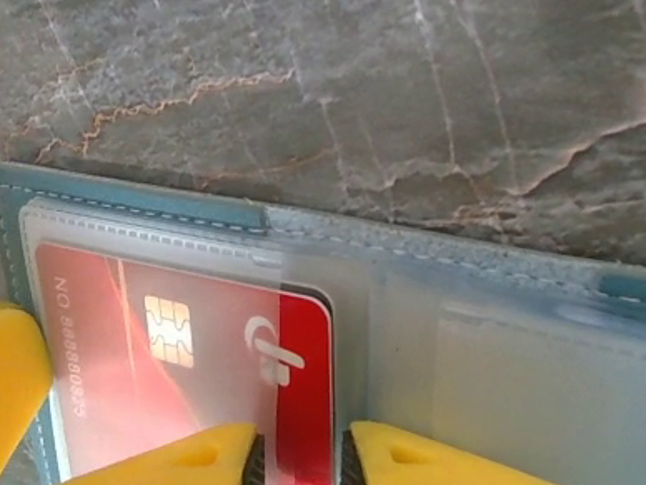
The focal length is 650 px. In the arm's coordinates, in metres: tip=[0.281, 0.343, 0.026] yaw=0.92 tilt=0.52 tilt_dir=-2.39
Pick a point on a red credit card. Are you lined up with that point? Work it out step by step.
Red credit card: pixel (178, 360)
Going straight down, the gripper lands at: (305, 449)
Offset right in the picture ≈ -0.021 m
Offset up in the picture ≈ 0.009 m
Picture right, in the arm's axes = (cos(yaw), sin(yaw)) = (cos(0.92), sin(0.92)) = (0.606, 0.796)
Picture up, in the arm's axes = (-sin(yaw), cos(yaw)) = (-0.796, 0.606)
Move = offset right × picture right + offset up × picture up = -0.021 × (0.606, 0.796) + 0.009 × (-0.796, 0.606) = (-0.020, -0.011) m
Goal = tip + move = (0.281, 0.343) + (-0.020, -0.011) = (0.261, 0.332) m
Length of the move = √((-0.020)² + (-0.011)²) = 0.023 m
Lined up (within 0.02 m)? 0.023 ≥ 0.02, so no
